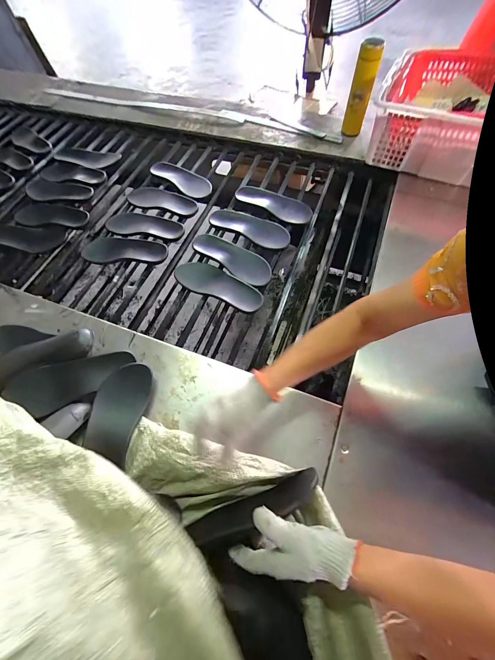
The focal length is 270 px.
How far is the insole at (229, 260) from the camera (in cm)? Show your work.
Edge pixels: (194, 239), (270, 280)
True size ≈ 23.4 cm
Apparent size = √((270 − 194)² + (280 − 239)²) = 86 px
Depth = focal length × true size ÷ apparent size = 270 × 23.4 ÷ 86 = 73.5 cm
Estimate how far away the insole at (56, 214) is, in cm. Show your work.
Edge pixels: (15, 214), (89, 217)
True size ≈ 23.7 cm
Apparent size = √((89 − 15)² + (217 − 214)²) = 74 px
Depth = focal length × true size ÷ apparent size = 270 × 23.7 ÷ 74 = 86.5 cm
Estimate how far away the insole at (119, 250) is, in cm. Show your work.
Edge pixels: (81, 251), (167, 251)
True size ≈ 24.7 cm
Apparent size = 167 − 81 = 86 px
Depth = focal length × true size ÷ apparent size = 270 × 24.7 ÷ 86 = 77.5 cm
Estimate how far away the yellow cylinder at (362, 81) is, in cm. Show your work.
Edge pixels: (375, 37), (349, 137)
True size ≈ 31.2 cm
Apparent size = √((375 − 349)² + (137 − 37)²) = 103 px
Depth = focal length × true size ÷ apparent size = 270 × 31.2 ÷ 103 = 81.8 cm
